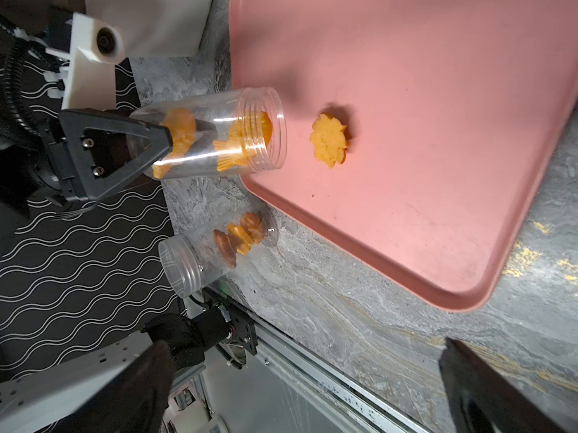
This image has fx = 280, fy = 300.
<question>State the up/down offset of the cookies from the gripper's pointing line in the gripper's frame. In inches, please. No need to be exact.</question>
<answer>Up 1in.</answer>
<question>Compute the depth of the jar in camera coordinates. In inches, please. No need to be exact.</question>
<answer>~9in.</answer>
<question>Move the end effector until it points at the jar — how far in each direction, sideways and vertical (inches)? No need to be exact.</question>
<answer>Left 3in, then up 1in.</answer>
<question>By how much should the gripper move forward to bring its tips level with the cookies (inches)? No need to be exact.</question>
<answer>~7in.</answer>
